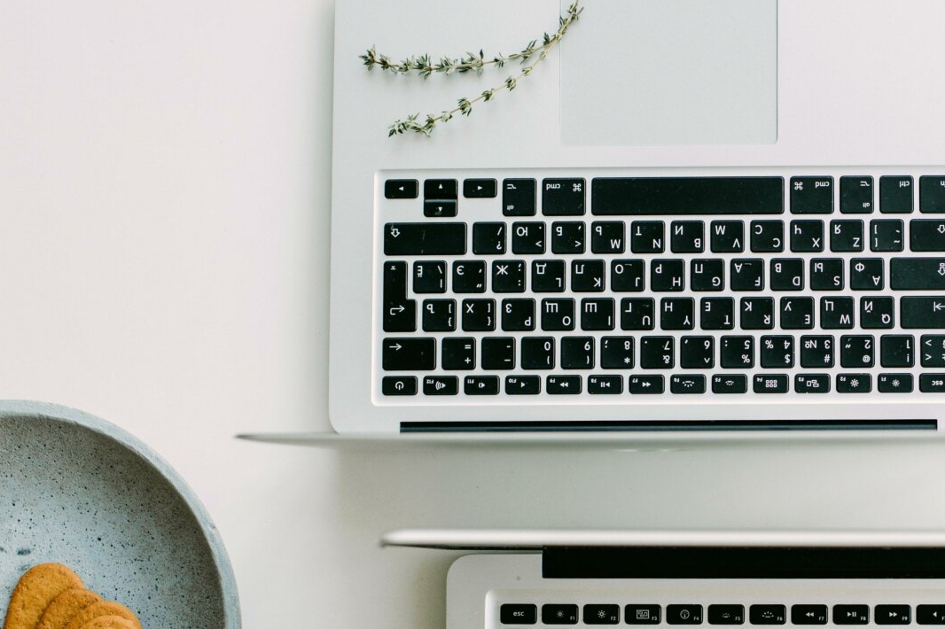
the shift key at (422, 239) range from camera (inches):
27.7
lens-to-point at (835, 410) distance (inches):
27.1
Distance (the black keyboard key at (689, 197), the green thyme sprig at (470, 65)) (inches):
4.9
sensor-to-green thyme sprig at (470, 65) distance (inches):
27.5
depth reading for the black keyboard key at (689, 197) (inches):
27.5
